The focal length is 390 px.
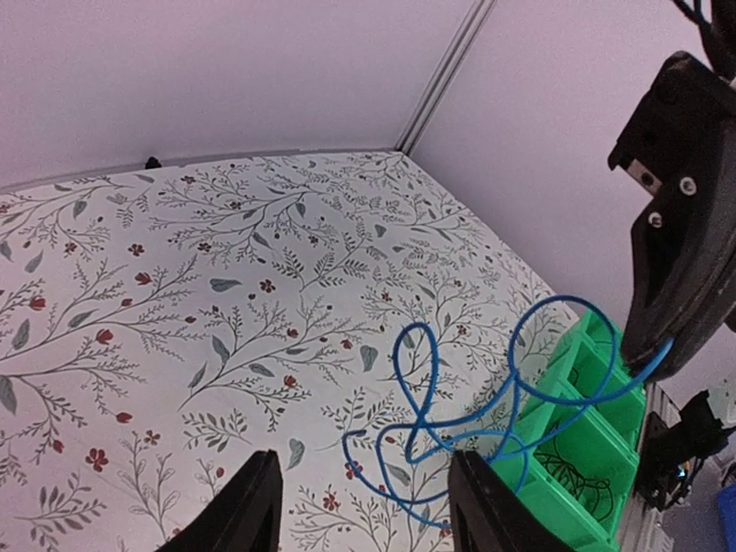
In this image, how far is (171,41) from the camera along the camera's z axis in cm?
37.0

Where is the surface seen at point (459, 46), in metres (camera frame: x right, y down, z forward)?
(0.197, -0.464, 0.707)

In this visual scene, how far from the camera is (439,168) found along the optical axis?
0.838m

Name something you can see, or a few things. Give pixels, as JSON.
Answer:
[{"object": "blue cable", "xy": [460, 426]}]

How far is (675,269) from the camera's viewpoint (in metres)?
0.083

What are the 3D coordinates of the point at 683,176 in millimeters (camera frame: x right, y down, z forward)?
(108, -32, 100)

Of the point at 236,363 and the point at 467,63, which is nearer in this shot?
the point at 236,363

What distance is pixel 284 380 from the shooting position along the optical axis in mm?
326

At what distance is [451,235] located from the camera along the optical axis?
64.4 centimetres

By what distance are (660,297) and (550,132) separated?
68.4cm

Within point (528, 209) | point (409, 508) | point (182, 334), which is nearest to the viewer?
point (409, 508)

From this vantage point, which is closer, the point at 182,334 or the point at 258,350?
the point at 182,334

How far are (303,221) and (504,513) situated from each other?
460 millimetres

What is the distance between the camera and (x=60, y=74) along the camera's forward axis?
0.977 feet

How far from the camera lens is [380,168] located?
0.712 m

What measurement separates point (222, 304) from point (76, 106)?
0.968 ft

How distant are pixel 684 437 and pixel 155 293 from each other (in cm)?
68.5

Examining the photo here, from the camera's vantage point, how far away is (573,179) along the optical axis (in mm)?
645
